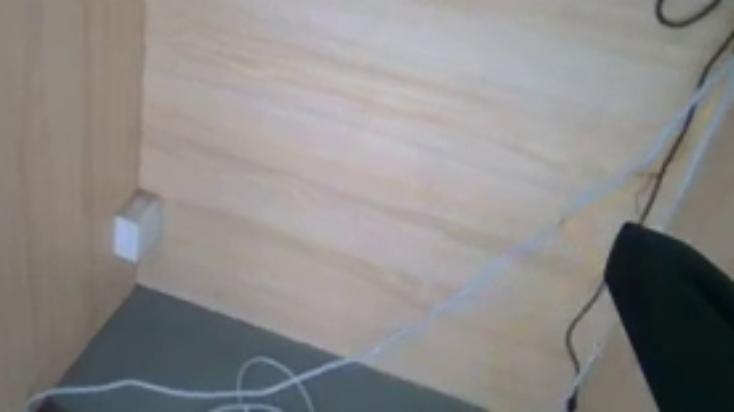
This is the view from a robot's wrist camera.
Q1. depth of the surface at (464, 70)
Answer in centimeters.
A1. 113.4 centimeters.

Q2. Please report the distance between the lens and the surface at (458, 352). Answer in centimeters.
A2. 137.6 centimeters.

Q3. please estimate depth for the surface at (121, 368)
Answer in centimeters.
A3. 131.9 centimeters.

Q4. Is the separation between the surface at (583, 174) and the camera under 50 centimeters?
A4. No.

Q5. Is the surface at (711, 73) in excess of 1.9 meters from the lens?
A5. No.

